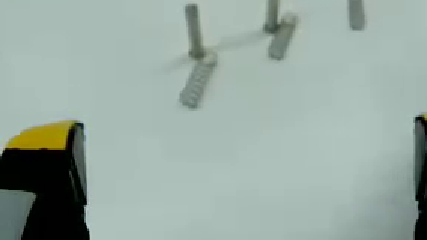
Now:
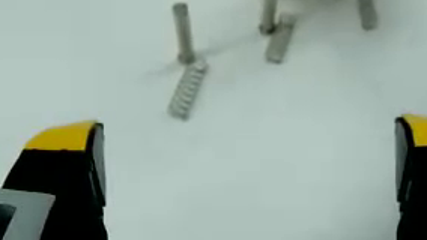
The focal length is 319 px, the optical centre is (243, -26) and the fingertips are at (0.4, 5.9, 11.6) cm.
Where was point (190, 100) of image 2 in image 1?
[200, 92]
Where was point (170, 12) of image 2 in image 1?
[182, 13]
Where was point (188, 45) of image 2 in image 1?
[199, 42]
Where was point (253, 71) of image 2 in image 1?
[259, 65]
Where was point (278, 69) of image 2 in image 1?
[282, 64]
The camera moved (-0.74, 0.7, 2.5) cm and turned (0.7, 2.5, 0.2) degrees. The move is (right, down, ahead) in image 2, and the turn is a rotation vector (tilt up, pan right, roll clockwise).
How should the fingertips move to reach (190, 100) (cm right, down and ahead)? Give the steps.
In image 1: (200, 92)
Lens distortion: too large to triangulate
Depth by eye ≈ 22.6 cm
Right of the camera ≈ -4.0 cm
Down from the camera ≈ 9.6 cm
From the fingertips = (right, down, depth) − fingertips = (-4.0, 9.6, 22.6) − (0.4, 5.9, 11.6) = (-4.4, 3.7, 11.0) cm
Would the fingertips close on that exact spot? no
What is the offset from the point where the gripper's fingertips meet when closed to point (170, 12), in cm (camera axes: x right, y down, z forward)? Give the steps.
In image 1: (182, 13)
Lens distortion: small
Without the rotation = (182, 13) rotated by (-0.7, -2.5, -0.2) degrees = (167, 18)
Parallax in y = 18 − 12 = 6 px, too small to triangulate
Depth by eye ≈ 31.7 cm
Right of the camera ≈ -7.4 cm
Down from the camera ≈ 3.9 cm
From the fingertips = (right, down, depth) − fingertips = (-7.4, 3.9, 31.7) − (0.4, 5.9, 11.6) = (-7.8, -2.0, 20.1) cm
Would the fingertips close on that exact spot? no
